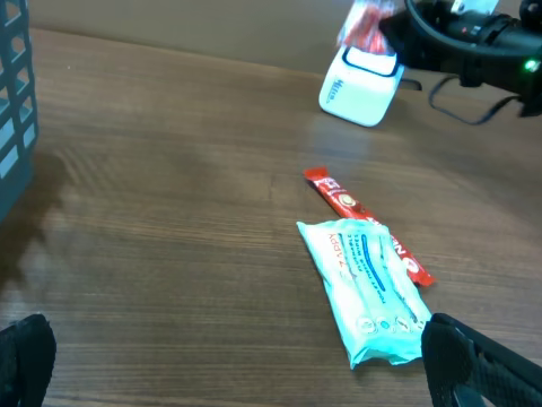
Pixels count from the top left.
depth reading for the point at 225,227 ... 32 cm
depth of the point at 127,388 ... 21 cm
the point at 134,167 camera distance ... 35 cm
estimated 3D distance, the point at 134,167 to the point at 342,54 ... 32 cm
